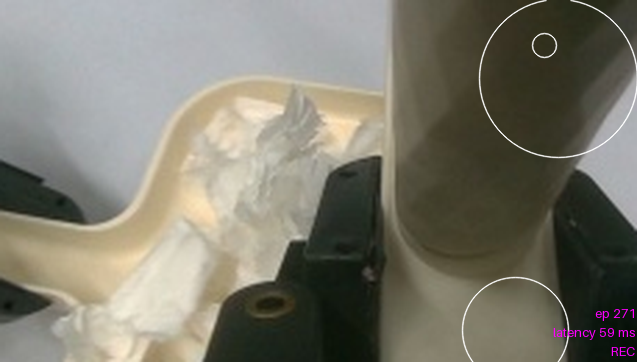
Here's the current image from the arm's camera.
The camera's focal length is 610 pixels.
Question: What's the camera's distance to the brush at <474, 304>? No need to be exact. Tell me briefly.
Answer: From the viewpoint of this photo, the brush at <474, 304> is 8 cm away.

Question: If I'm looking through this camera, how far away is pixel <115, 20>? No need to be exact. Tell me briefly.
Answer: From the viewpoint of this photo, pixel <115, 20> is 34 cm away.

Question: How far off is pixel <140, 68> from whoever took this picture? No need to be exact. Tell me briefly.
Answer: Relative to the camera, pixel <140, 68> sits at a depth of 32 cm.

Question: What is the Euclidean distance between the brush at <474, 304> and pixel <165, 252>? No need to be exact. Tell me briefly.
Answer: The real-world distance between the brush at <474, 304> and pixel <165, 252> is approximately 13 cm.

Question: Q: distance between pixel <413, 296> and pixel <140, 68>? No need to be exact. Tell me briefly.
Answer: From pixel <413, 296> to pixel <140, 68> it is 26 cm.

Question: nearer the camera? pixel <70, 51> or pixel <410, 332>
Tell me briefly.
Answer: In the comparison between pixel <70, 51> and pixel <410, 332>, the closer to the camera is pixel <410, 332>.

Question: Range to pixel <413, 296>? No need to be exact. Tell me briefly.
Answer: The depth of pixel <413, 296> is 9 cm.

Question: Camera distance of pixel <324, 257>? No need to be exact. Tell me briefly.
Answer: Measured from the camera, pixel <324, 257> is 8 cm away.

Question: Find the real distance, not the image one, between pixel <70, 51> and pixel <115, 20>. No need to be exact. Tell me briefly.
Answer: The Euclidean distance from pixel <70, 51> to pixel <115, 20> measures 3 cm.

